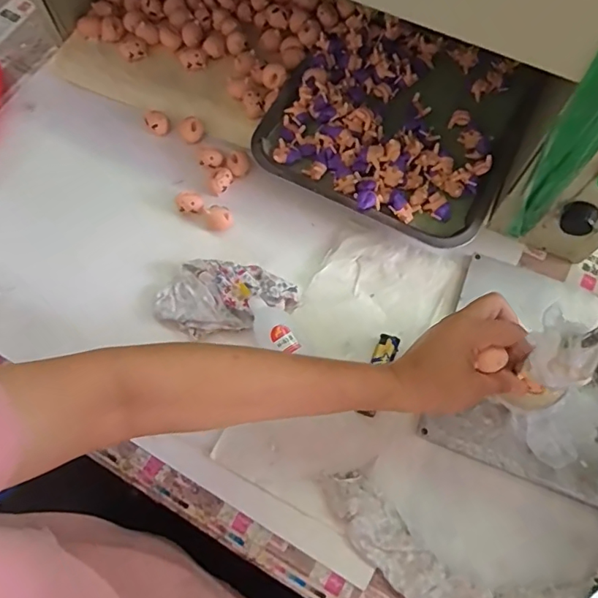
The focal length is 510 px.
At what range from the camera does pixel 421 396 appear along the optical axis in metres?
0.403

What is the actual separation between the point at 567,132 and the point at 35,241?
50.9cm

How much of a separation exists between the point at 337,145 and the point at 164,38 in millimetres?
264

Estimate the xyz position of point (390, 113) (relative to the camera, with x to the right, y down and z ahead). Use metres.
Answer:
(0.107, -0.215, 0.591)

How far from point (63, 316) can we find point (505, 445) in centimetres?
45.5

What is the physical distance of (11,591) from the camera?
10.73 inches

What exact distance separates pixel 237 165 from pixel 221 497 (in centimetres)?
34.6

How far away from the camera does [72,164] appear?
0.571 metres

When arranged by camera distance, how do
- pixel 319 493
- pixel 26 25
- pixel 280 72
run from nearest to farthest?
pixel 319 493 < pixel 280 72 < pixel 26 25

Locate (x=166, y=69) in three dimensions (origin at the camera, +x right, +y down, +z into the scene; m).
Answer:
(-0.163, -0.282, 0.624)

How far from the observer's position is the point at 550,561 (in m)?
0.451

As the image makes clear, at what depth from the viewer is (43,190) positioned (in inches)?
22.00

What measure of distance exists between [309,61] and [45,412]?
481 millimetres

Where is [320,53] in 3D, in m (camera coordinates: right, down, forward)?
(0.025, -0.288, 0.597)

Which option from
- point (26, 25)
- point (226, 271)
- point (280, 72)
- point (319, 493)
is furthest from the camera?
point (26, 25)

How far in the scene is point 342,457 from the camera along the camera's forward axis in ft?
1.531

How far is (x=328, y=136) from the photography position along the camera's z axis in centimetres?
56.1

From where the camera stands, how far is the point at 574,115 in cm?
38.4

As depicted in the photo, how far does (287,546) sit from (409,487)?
0.390 ft

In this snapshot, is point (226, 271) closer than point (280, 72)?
Yes

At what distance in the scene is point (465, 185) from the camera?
0.543m

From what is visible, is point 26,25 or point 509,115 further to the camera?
point 26,25

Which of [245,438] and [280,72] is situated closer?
[245,438]
